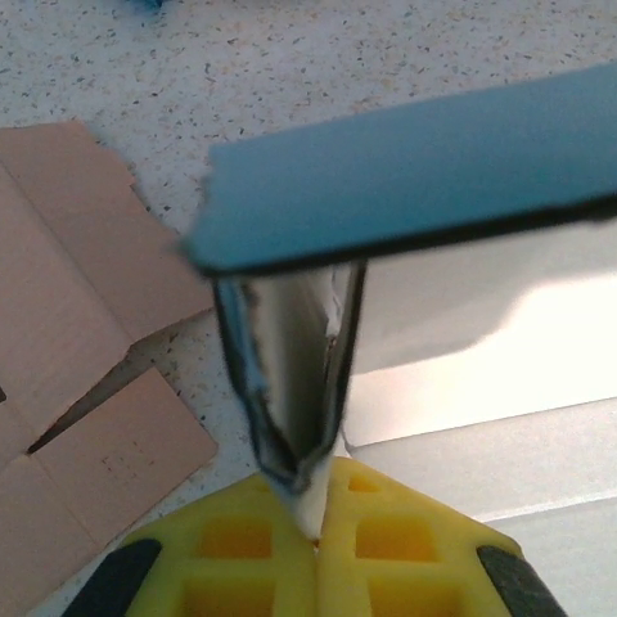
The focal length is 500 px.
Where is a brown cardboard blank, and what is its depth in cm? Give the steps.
Pixel: (115, 463)
Endpoints: (66, 502), (185, 408)
Size in pixels = sqrt((185 - 66)**2 + (502 - 408)**2) = 152 px
True size ~ 4.4 cm
Depth = focal length * true size / size in pixels = 500 * 4.4 / 152 = 14.5 cm
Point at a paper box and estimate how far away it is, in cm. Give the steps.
Pixel: (37, 270)
Endpoints: (57, 124), (57, 585)
Size in pixels = 585 - 124 = 461 px
True size ~ 15.8 cm
Depth = focal length * true size / size in pixels = 500 * 15.8 / 461 = 17.1 cm
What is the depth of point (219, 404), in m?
0.17
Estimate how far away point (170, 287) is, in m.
0.17
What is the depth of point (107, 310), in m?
0.15
